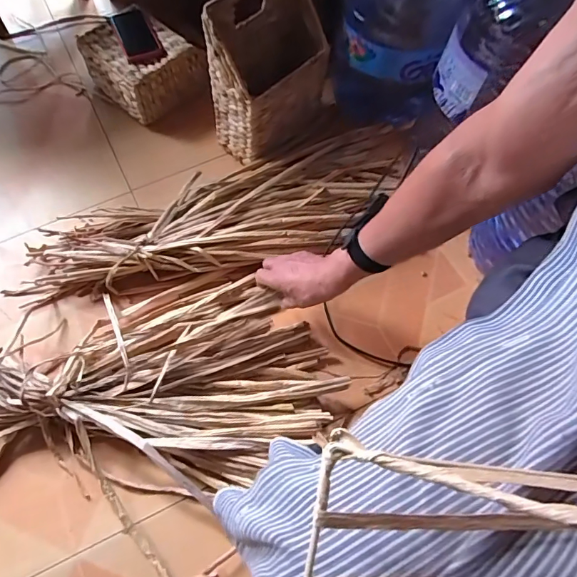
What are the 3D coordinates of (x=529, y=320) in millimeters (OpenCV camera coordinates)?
(169, 23, 332)

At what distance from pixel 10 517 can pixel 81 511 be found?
110 mm

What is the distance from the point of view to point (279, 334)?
0.77 metres

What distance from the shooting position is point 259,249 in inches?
31.53

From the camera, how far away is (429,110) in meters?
0.93

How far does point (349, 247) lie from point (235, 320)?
256 mm

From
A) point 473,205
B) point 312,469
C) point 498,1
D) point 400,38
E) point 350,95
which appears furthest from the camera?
point 350,95

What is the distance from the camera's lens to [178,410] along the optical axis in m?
0.66

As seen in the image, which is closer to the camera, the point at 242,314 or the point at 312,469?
the point at 312,469

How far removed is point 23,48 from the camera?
1.05 meters

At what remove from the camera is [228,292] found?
77.3cm

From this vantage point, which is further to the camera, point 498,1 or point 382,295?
point 382,295

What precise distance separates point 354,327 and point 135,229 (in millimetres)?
456

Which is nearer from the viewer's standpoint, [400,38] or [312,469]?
[312,469]

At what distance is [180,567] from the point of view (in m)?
0.61

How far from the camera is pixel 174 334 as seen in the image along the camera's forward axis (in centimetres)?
72.6

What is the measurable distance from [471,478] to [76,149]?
3.302 feet

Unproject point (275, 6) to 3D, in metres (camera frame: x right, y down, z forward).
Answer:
(-0.029, -0.524, 0.807)

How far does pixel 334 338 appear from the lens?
0.78 m

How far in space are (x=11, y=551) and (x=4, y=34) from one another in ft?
3.96

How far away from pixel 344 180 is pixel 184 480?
0.62 m

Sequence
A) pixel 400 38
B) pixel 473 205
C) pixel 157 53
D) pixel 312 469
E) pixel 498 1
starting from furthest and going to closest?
pixel 157 53
pixel 400 38
pixel 498 1
pixel 473 205
pixel 312 469

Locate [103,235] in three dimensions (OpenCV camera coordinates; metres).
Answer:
(-0.363, -0.104, 0.806)
